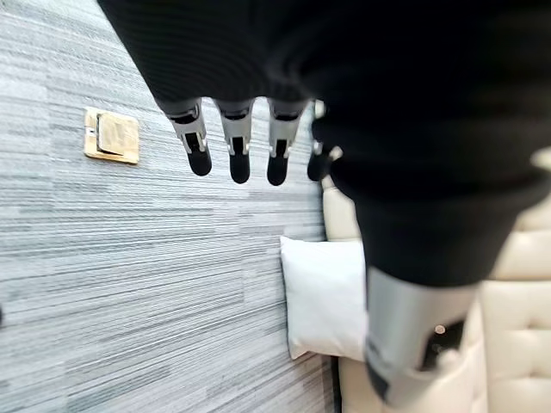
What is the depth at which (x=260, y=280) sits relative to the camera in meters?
0.808

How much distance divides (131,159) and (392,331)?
0.640m

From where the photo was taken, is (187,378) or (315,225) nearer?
(187,378)

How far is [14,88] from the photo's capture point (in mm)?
457

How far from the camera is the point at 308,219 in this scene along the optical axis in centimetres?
96.3

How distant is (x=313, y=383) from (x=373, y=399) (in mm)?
201

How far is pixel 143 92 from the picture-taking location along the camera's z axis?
601 mm

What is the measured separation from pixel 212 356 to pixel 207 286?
180 millimetres

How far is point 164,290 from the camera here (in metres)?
0.620

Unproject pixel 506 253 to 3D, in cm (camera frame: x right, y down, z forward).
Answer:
(91.7, 12.3, 109.3)

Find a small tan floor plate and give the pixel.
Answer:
[111,136]

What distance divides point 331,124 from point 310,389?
1056 mm

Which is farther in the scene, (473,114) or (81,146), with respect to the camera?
(81,146)

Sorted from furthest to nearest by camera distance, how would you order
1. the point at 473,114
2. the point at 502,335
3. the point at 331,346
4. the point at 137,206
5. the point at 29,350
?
1. the point at 502,335
2. the point at 331,346
3. the point at 137,206
4. the point at 29,350
5. the point at 473,114

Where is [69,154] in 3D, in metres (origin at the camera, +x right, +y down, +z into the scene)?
(-0.396, -0.129, 0.507)

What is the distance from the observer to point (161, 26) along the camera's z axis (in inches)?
2.38

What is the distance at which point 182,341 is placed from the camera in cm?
64.2

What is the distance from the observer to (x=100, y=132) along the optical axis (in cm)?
54.0
